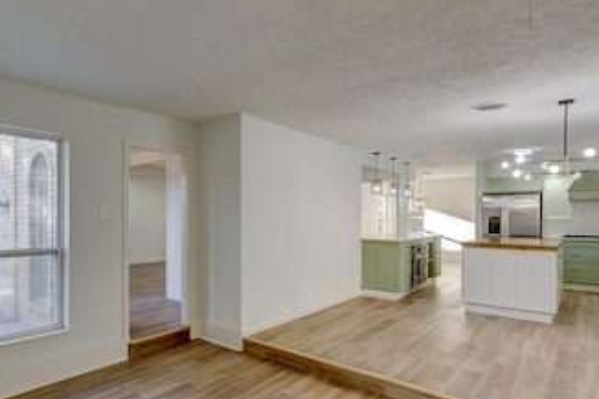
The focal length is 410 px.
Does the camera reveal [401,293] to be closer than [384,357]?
No

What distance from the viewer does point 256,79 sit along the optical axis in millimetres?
3547

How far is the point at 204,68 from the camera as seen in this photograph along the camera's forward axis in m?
3.18

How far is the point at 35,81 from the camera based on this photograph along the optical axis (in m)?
3.15

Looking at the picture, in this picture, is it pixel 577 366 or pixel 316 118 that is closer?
pixel 577 366

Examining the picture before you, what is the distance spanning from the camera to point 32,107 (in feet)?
10.6

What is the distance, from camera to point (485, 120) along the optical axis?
5.45 meters

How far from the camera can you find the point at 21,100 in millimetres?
3164

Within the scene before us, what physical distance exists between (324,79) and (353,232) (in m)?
3.89

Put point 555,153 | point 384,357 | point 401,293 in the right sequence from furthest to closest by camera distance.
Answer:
point 555,153, point 401,293, point 384,357

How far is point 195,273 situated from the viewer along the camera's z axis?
4.78m

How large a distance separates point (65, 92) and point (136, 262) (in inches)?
260

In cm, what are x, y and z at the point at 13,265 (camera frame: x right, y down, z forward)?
(-255, 59, 317)

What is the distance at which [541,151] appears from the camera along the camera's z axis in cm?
830

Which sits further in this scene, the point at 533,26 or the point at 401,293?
the point at 401,293

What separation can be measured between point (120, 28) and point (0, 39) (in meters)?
0.82

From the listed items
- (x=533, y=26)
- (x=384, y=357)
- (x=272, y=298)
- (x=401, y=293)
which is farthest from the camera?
(x=401, y=293)

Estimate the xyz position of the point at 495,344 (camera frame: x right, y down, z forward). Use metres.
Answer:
(1.99, 1.58, 4.78)

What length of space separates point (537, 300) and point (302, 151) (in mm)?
3589

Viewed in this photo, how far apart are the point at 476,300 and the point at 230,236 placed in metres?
3.78

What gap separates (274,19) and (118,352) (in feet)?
11.1

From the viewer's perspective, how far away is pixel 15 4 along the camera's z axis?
203 cm

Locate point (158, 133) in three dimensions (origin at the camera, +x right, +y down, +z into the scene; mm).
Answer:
(-1626, -730, 4439)
